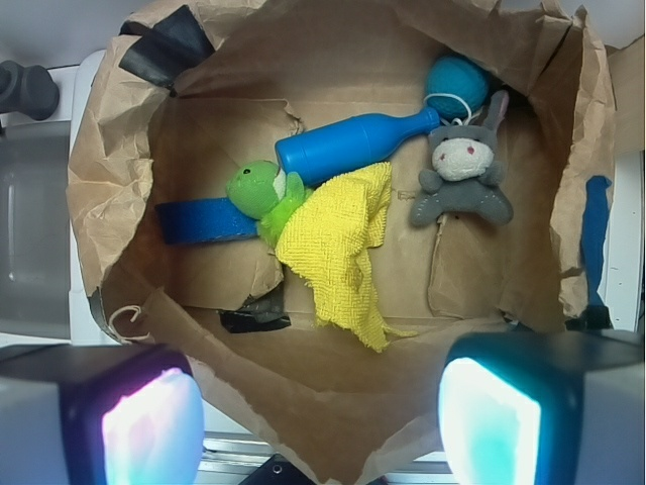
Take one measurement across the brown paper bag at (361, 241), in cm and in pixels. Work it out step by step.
Physical span ≈ 20.4 cm
Edges: (78, 241), (578, 241)
Span in the image = 578 - 78 = 500 px
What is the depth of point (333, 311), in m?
0.176
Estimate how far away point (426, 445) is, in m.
0.120
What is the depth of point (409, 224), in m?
0.233
